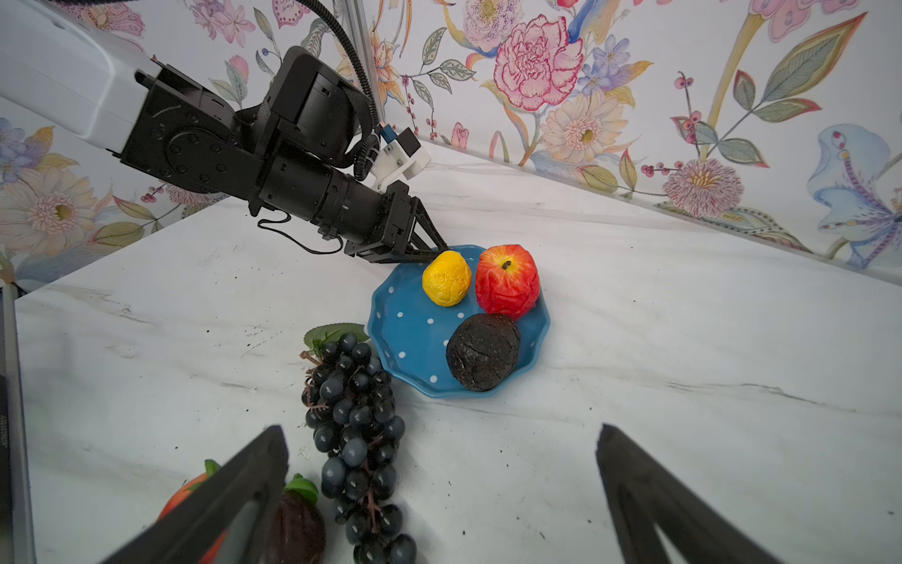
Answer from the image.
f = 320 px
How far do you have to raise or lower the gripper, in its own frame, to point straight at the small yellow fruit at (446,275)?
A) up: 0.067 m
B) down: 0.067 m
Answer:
B) down: 0.067 m
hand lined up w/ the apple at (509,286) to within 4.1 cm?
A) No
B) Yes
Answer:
A) No
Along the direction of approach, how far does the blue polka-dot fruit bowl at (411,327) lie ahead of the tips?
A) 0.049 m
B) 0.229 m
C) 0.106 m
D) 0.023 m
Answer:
B) 0.229 m
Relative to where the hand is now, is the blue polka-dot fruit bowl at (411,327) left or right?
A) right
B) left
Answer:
B) left
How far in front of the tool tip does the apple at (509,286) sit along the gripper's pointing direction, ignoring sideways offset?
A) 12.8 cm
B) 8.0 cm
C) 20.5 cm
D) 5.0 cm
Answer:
C) 20.5 cm
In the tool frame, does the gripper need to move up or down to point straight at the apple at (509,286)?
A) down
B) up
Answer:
A) down
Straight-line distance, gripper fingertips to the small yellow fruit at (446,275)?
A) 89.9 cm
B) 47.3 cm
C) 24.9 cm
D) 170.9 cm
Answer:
C) 24.9 cm
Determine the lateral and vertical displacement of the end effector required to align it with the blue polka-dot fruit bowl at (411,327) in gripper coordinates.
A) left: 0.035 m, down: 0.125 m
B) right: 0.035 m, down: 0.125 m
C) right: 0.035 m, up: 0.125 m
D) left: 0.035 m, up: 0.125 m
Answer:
A) left: 0.035 m, down: 0.125 m
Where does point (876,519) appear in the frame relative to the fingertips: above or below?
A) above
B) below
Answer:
B) below
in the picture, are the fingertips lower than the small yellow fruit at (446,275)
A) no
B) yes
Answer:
B) yes
